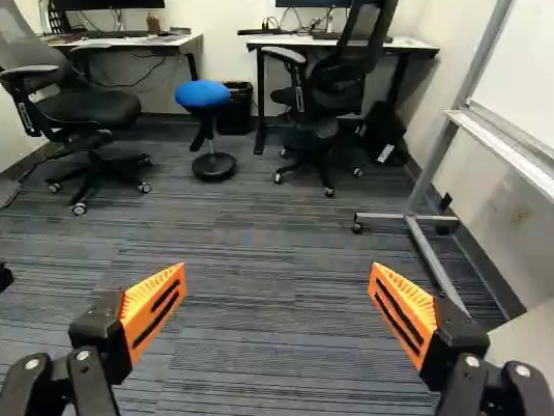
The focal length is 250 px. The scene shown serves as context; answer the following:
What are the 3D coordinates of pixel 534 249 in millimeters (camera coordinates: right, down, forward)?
(974, 156, 927)

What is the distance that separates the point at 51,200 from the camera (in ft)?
5.00

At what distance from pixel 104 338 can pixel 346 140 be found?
7.922ft

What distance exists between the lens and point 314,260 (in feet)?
4.08

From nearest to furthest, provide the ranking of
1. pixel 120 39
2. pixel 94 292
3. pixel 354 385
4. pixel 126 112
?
pixel 354 385 → pixel 94 292 → pixel 126 112 → pixel 120 39

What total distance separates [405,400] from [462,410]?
99.5 cm

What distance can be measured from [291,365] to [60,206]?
1.63m

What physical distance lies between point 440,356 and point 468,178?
1523 millimetres

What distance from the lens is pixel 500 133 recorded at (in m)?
0.78

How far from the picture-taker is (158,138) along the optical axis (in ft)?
7.34

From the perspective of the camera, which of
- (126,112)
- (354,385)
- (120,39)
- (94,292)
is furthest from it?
(120,39)

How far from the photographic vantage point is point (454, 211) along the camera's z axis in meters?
1.40

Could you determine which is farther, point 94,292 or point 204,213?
point 204,213

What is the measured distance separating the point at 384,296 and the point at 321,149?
176.2cm

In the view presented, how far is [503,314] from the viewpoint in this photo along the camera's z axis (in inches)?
40.72

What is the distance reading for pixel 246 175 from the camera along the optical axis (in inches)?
71.53

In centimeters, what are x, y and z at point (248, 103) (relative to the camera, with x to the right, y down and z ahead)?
(-26.0, -93.6, 221.4)

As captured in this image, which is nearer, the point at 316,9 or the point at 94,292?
the point at 94,292

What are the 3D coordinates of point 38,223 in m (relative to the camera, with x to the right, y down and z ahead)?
(-1.377, 0.088, 1.368)

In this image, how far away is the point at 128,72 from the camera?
2.24 m

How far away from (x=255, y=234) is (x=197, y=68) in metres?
1.74

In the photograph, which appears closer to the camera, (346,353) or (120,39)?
(346,353)

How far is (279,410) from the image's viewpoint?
30.67 inches
